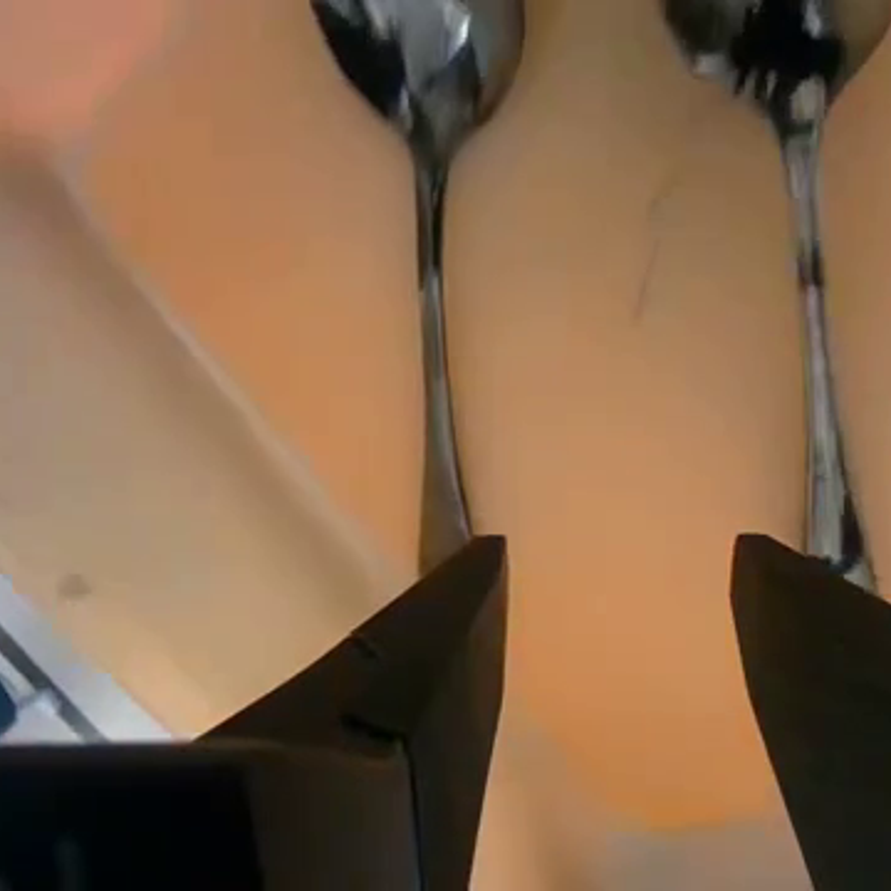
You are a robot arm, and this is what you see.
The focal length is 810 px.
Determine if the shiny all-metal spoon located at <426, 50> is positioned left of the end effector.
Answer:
yes
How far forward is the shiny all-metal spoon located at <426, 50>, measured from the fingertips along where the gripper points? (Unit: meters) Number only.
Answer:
0.060
